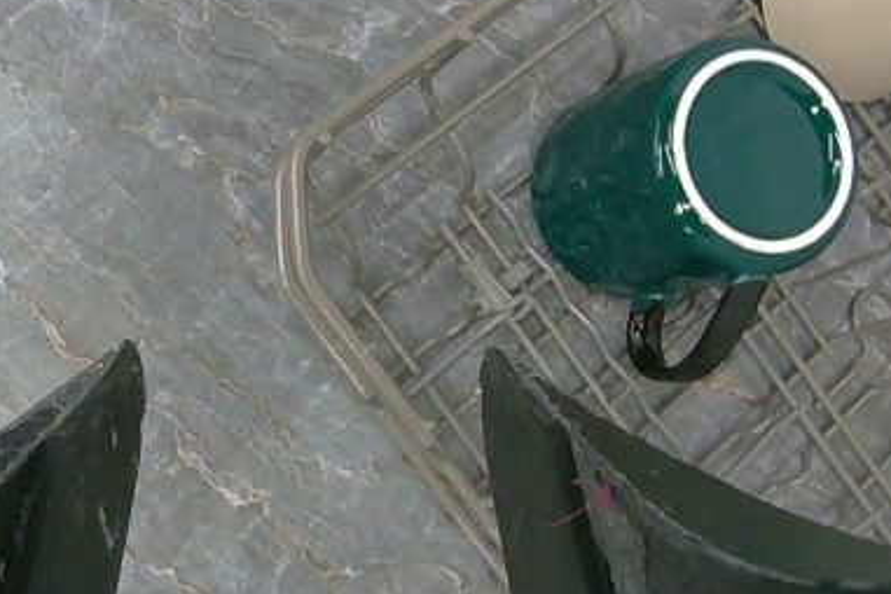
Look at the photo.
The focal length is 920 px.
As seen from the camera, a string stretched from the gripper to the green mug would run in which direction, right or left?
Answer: Right.
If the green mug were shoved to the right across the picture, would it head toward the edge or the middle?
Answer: The edge.
